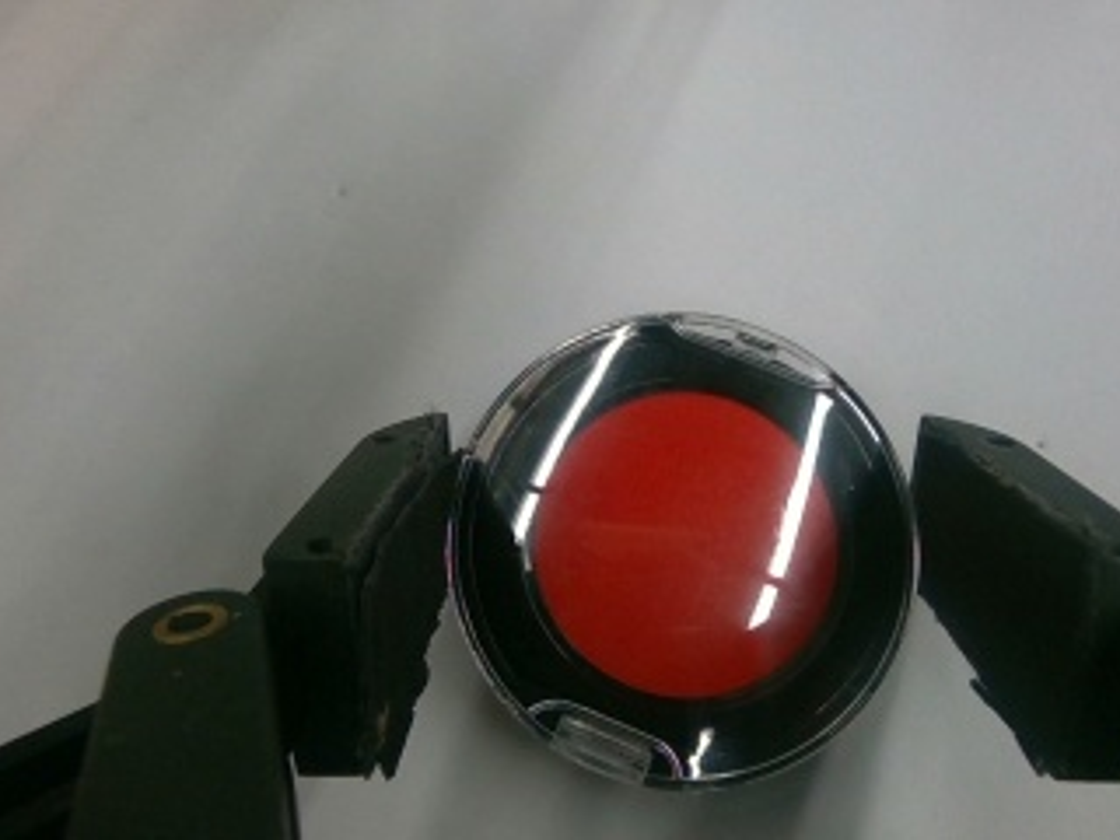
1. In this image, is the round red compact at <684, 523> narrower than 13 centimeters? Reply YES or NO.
YES
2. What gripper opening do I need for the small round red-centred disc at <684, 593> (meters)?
Approximately 0.035 meters.
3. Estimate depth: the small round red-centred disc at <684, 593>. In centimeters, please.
Somewhere near 8.6 centimeters.
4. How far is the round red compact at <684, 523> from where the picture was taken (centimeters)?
Somewhere near 8.8 centimeters.
